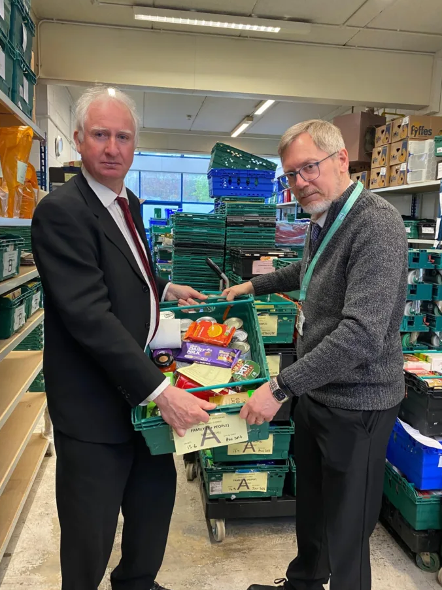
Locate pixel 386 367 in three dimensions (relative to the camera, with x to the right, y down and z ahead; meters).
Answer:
(0.53, 0.23, 1.49)

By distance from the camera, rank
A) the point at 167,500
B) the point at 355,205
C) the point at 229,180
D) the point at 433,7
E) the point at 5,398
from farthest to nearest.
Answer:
the point at 433,7 > the point at 229,180 > the point at 5,398 > the point at 167,500 > the point at 355,205

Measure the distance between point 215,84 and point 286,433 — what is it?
4756 millimetres

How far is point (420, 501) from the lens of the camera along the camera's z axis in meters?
2.16

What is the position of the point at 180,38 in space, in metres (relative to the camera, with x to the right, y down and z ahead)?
(-0.49, -3.08, 5.67)

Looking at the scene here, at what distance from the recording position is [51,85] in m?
5.97

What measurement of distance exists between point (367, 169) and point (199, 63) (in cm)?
256

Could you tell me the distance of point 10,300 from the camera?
2261 mm

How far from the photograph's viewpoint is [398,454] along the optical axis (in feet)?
7.96

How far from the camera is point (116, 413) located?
1488 millimetres

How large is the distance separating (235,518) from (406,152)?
4206 millimetres

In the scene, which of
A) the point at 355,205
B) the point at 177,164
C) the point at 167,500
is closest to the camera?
the point at 355,205

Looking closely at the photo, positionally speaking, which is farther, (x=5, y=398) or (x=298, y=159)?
(x=5, y=398)

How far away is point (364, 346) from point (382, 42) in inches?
224

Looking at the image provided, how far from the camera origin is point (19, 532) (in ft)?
7.94

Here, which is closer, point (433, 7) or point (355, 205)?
point (355, 205)

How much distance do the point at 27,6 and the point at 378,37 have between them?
461 centimetres

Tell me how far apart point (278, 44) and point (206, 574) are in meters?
5.81

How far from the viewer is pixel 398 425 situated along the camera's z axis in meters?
2.41

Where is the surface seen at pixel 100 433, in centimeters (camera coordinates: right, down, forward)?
(-39, 44, 147)

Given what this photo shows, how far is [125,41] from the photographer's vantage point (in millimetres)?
5582

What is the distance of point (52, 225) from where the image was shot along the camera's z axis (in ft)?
4.34
